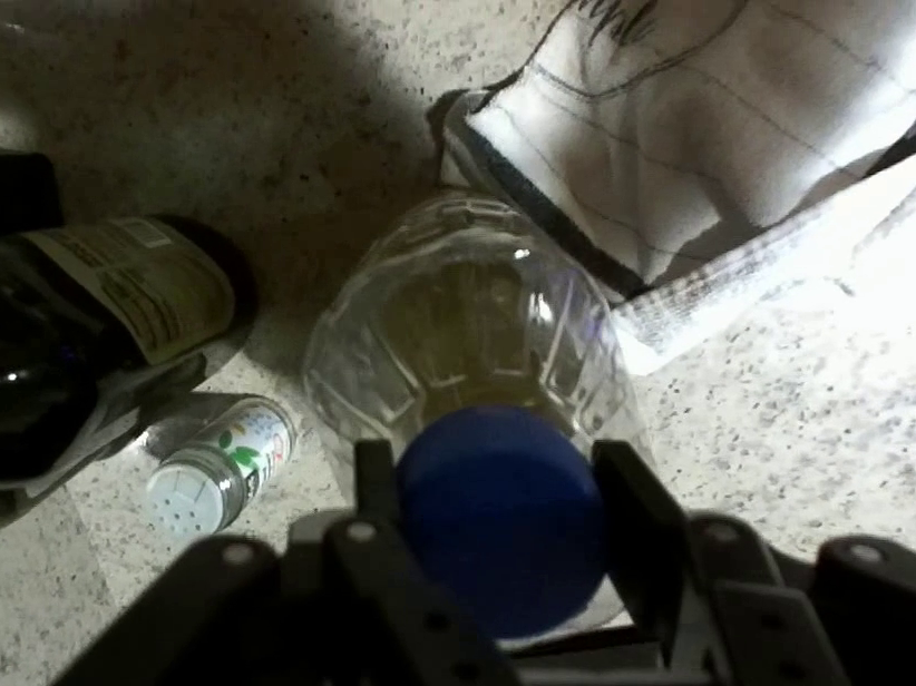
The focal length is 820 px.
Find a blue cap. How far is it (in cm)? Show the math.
Pixel: (502, 530)
Edges: (423, 433), (590, 600)
Size in the image = sqrt((590 - 423)^2 + (600 - 433)^2) = 236 px
Physical size ≈ 4.3 cm
Distance from the camera = focal length * physical size / size in the image = 820 * 4.3 / 236 = 14.9 cm
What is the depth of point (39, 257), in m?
0.296
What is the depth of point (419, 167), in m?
0.399
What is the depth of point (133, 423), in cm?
35.5
